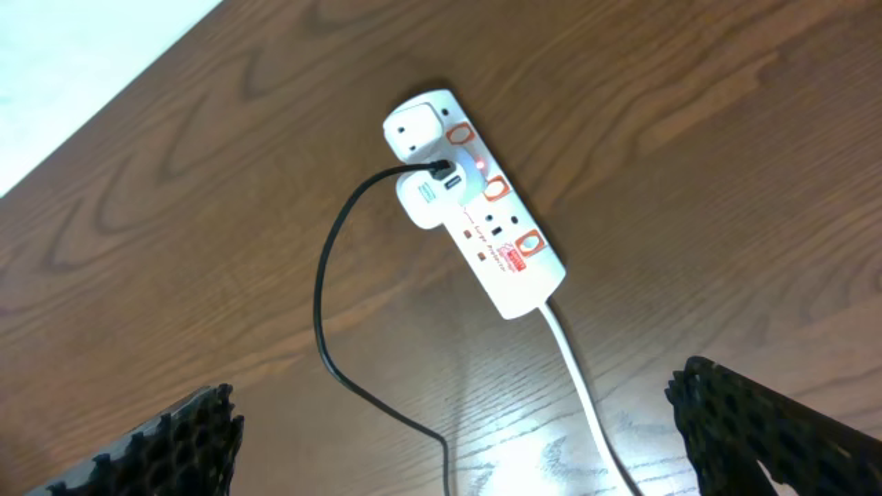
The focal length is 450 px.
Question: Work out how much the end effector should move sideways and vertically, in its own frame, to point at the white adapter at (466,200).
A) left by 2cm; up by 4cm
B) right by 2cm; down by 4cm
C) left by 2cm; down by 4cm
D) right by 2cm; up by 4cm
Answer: B

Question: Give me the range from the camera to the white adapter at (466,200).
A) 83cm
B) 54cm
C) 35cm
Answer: C

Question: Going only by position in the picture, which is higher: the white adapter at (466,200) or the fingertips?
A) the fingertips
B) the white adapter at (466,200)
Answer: B

